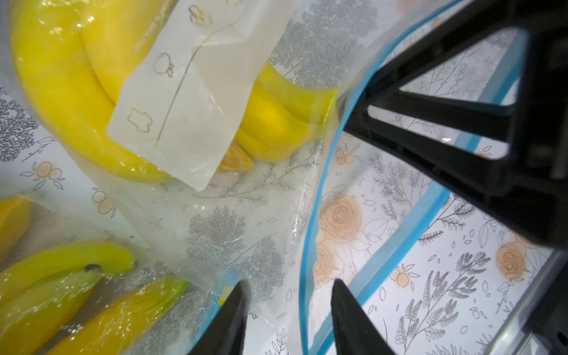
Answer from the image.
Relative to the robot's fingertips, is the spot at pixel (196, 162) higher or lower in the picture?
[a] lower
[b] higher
[b] higher

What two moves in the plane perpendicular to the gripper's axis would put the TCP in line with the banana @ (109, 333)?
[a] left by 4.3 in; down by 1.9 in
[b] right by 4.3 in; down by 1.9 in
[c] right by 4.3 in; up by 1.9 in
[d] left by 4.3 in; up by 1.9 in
[a] left by 4.3 in; down by 1.9 in

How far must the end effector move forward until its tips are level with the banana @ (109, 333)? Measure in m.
0.006 m

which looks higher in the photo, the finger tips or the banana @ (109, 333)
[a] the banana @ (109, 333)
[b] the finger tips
[b] the finger tips

